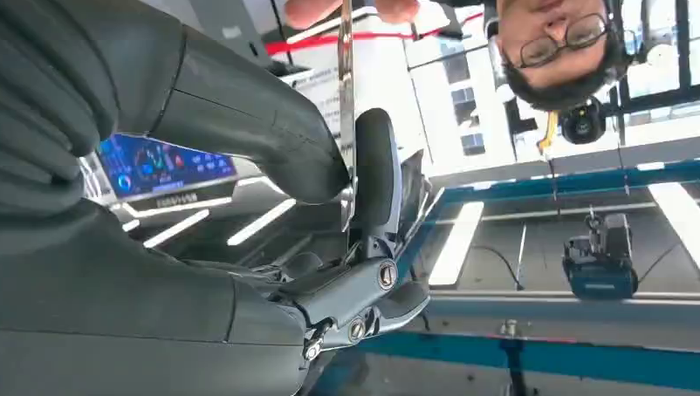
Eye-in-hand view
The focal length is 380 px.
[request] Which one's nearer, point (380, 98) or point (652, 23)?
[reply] point (652, 23)
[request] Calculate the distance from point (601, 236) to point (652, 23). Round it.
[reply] 0.9 m
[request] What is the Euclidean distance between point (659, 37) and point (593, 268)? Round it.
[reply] 1.0 m
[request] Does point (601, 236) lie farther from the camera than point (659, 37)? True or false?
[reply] true
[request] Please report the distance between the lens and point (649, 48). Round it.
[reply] 1.5 m
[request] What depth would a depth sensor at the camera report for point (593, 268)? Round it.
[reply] 1.8 m
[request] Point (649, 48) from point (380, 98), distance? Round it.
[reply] 3.5 m
